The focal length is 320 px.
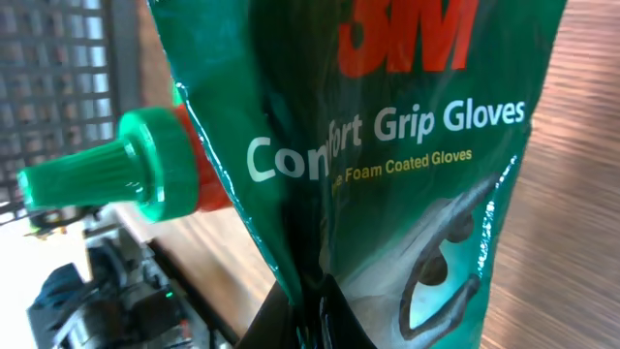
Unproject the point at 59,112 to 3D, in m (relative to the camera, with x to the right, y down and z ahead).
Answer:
(-0.334, -0.082, 0.420)

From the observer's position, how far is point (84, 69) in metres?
0.42

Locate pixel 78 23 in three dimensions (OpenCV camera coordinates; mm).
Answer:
(-295, -193, 402)

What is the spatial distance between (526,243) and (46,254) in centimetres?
306.6

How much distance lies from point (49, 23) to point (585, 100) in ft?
1.71

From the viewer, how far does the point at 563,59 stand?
0.14 metres

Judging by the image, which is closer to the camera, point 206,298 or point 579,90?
point 579,90

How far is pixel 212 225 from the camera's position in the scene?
411 millimetres

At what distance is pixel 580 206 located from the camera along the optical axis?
0.15 meters

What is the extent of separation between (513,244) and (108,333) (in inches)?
18.20

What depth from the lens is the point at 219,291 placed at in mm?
439

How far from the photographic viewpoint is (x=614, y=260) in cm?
14.2

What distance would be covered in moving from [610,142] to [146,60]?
1.646 feet

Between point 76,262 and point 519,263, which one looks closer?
point 519,263

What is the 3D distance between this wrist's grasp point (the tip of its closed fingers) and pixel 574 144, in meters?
0.14

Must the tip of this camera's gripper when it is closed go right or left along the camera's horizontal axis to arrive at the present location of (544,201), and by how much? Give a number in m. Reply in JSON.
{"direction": "right", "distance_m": 0.119}

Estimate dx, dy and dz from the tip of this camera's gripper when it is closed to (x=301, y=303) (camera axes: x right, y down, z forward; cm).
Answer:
(-0.1, -0.4, -1.9)

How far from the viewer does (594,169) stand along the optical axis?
140 mm

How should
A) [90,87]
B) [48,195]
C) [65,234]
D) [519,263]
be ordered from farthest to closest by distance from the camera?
[65,234] > [90,87] > [519,263] > [48,195]

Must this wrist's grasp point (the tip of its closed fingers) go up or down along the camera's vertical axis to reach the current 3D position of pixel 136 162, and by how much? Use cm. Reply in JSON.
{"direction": "up", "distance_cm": 3.9}

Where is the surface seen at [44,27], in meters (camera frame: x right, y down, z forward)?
(-0.318, -0.176, 0.377)

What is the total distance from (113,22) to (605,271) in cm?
56.2

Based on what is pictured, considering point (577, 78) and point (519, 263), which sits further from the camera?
point (519, 263)

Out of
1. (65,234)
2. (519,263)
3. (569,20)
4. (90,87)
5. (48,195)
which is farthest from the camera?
(65,234)

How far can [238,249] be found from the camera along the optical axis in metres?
0.38

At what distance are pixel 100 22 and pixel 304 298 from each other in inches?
19.77

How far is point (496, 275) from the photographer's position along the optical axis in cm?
17.8
